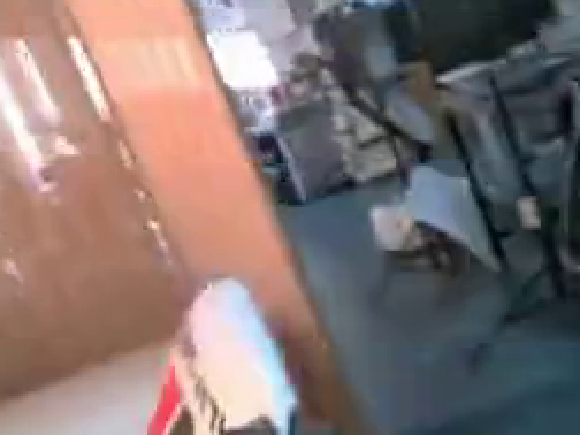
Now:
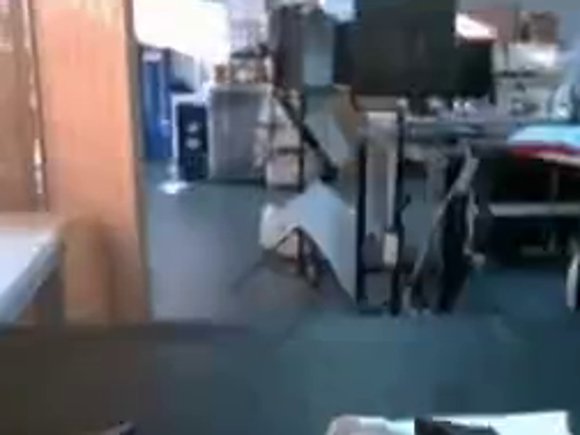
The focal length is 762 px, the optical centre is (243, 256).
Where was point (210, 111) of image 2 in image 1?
[279, 135]
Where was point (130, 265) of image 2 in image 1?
[317, 350]
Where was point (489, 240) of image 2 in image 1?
out of view
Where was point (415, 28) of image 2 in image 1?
out of view
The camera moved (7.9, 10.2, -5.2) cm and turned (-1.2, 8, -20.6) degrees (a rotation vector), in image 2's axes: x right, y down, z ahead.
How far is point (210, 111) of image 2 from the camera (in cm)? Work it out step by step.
In image 1: (279, 135)
Lens distortion: small
Without the rotation = (279, 135) rotated by (1.2, -8, 20.6) degrees = (218, 121)
Shift in y = 121 - 111 = 10 px
Pixels from centre = 121 - 256 = -135 px
Depth = (focal length * move down - pixels from centre * move ahead) / shift = (762 * 10.2 - (-135) * (-5.2)) / 10 = (7772.4 - 702) / 10 = 7070.4 / 10 = 707.0 cm
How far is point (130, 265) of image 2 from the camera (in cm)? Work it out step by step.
In image 1: (317, 350)
Lens distortion: small
Without the rotation = (317, 350) rotated by (1.2, -8, 20.6) degrees = (178, 335)
Shift in y = 335 - 265 = 70 px
Pixels from centre = 335 - 256 = 79 px
Depth = (focal length * move down - pixels from centre * move ahead) / shift = (762 * 10.2 - 79 * (-5.2)) / 70 = (7772.4 - (-410.8)) / 70 = 8183.2 / 70 = 116.9 cm
